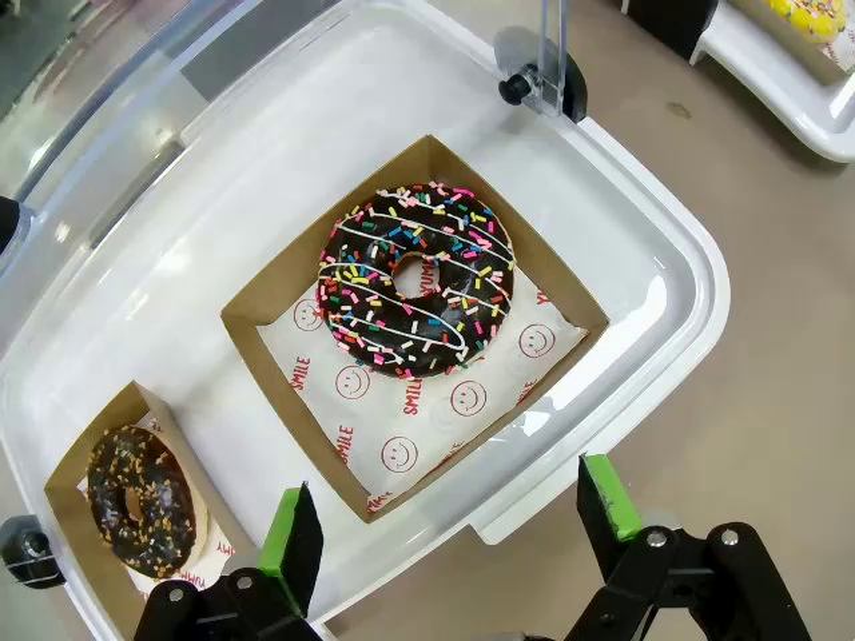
Measure the width of the chocolate donut located at [420, 337] from the image. Report lengths in m. Digits only.

0.092

Tell me: the white tray located at [131, 307] or the chocolate donut located at [420, 337], which is nearer the camera?

chocolate donut

